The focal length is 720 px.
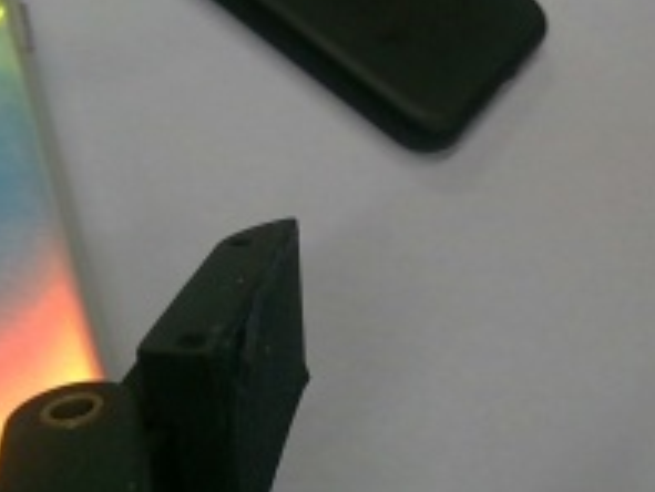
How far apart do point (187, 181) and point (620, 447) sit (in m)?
0.12

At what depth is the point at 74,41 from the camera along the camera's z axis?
185 mm

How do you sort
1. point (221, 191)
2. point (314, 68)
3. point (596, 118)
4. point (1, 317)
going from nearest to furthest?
point (1, 317), point (221, 191), point (314, 68), point (596, 118)

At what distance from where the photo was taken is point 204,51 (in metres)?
0.19

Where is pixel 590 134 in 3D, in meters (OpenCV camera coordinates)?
(0.082, -0.035, 0.217)

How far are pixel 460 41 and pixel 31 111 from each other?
0.372 feet

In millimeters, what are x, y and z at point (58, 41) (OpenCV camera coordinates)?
(-63, -49, 184)

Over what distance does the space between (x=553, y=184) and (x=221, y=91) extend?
9.5cm

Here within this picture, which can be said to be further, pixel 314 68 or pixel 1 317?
pixel 314 68

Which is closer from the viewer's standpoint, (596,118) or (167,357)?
(167,357)

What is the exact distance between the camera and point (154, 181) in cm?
17.2

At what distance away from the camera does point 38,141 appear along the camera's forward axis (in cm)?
16.9

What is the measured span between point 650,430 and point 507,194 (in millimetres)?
73

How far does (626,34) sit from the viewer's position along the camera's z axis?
246mm

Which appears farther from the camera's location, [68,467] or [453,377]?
[453,377]

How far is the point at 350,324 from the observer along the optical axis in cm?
16.6

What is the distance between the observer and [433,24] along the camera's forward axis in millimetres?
207

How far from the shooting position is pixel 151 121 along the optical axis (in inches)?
7.06

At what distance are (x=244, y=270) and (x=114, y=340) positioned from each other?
7.0 centimetres

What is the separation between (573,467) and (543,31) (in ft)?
0.44

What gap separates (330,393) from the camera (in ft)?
0.52

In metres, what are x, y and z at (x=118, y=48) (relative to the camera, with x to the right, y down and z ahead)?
(-0.051, -0.049, 0.187)

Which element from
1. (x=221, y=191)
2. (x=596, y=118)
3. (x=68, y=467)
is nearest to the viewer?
(x=68, y=467)
